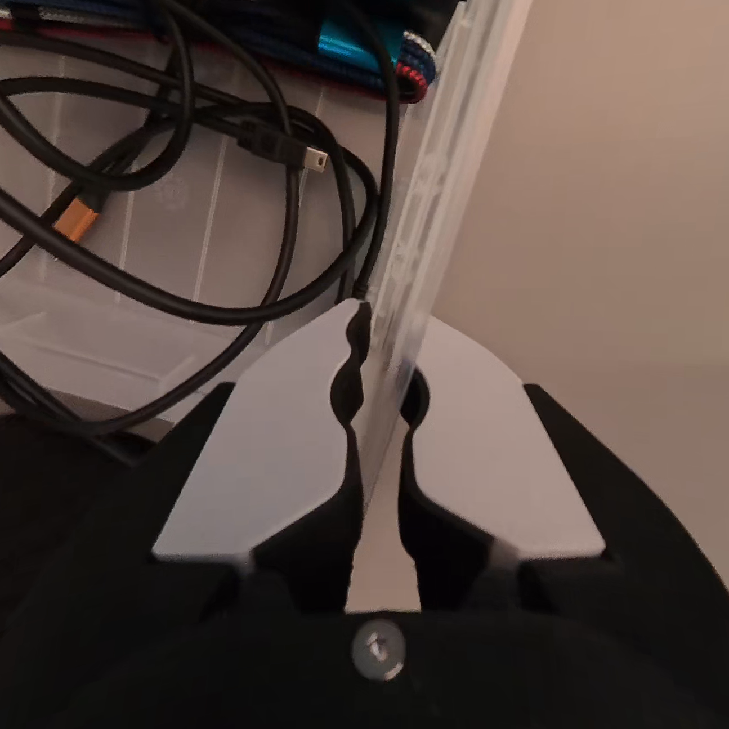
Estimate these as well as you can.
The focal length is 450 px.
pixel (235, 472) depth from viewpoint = 0.079 m
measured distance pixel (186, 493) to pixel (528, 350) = 0.162 m
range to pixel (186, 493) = 0.076 m
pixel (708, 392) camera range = 0.198 m
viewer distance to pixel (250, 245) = 0.193 m
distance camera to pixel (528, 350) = 0.199 m
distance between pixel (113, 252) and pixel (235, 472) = 0.164 m
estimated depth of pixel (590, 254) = 0.183 m
